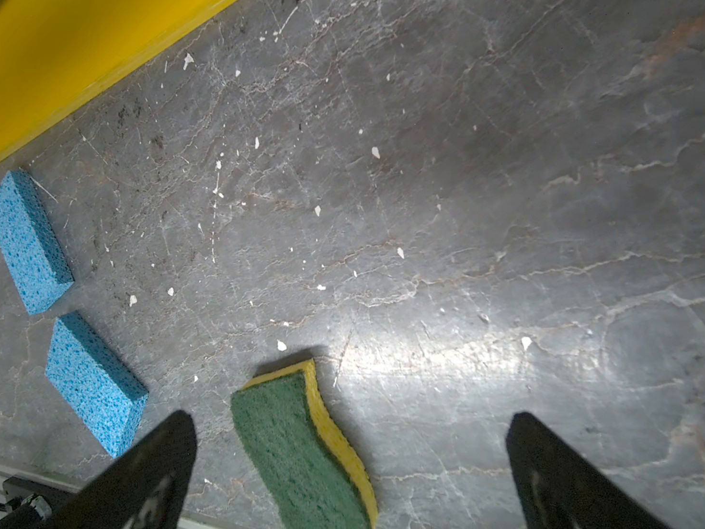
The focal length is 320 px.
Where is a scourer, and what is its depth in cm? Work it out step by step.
Pixel: (304, 458)
Edge pixels: (261, 478), (345, 437)
Span in the image = sqrt((345 - 261)**2 + (478 - 437)**2) = 93 px
Physical span ~ 6.6 cm
Distance from the camera = focal length * physical span / span in the image = 320 * 6.6 / 93 = 22.7 cm
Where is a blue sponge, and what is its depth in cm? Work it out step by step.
Pixel: (100, 388)
Edge pixels: (53, 331), (135, 431)
Span in the image = sqrt((135 - 53)**2 + (431 - 331)**2) = 129 px
Physical span ~ 12.6 cm
Distance from the camera = focal length * physical span / span in the image = 320 * 12.6 / 129 = 31.3 cm
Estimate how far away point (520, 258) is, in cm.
16.6
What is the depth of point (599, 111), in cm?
14.6
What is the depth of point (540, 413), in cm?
17.2
